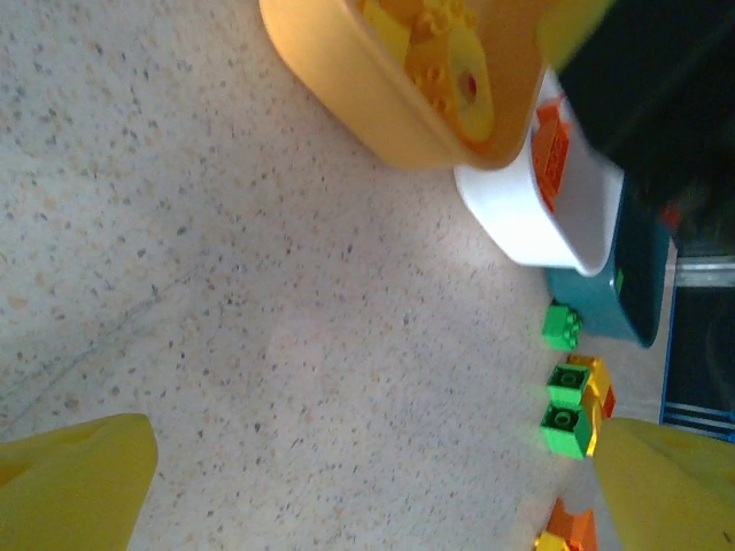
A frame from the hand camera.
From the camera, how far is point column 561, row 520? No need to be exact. 420 mm
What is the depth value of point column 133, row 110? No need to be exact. 175 mm
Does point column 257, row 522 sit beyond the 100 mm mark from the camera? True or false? true
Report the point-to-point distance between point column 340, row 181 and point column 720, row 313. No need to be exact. 841 mm
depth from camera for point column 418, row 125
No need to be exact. 211 mm
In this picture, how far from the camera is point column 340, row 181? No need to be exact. 249 mm
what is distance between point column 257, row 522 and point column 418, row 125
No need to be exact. 202 mm
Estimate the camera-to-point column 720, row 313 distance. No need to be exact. 782 mm
